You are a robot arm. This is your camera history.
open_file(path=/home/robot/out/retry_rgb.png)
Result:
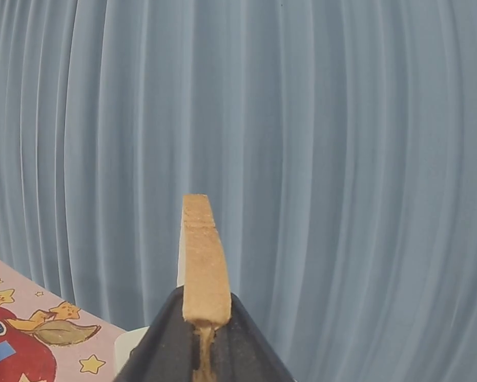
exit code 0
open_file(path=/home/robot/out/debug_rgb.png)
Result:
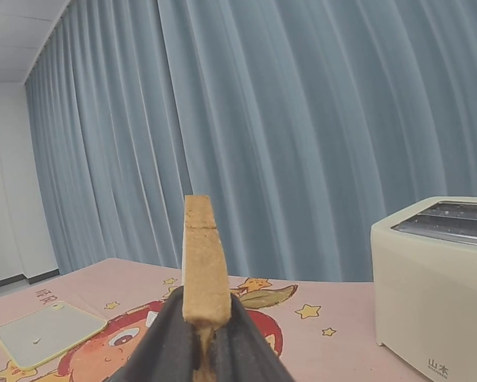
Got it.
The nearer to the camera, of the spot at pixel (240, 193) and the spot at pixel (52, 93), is the spot at pixel (240, 193).
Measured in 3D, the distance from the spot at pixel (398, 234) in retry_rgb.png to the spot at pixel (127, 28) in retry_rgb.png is 1227 millimeters.
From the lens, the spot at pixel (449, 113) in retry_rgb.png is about 621 millimeters away.
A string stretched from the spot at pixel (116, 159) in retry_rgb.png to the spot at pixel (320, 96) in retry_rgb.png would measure 798 millimeters.
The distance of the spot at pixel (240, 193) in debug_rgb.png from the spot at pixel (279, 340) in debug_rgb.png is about 837 millimeters.
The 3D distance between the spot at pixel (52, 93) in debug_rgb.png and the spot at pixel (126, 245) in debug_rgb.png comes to 1920 millimeters.
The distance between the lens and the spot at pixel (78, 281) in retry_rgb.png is 1123 millimeters.
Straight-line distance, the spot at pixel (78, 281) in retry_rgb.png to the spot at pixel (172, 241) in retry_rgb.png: 597 millimeters.
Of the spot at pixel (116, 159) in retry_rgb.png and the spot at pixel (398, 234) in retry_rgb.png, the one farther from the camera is the spot at pixel (116, 159) in retry_rgb.png.
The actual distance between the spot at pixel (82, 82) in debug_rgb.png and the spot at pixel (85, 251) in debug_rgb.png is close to 1624 millimeters.
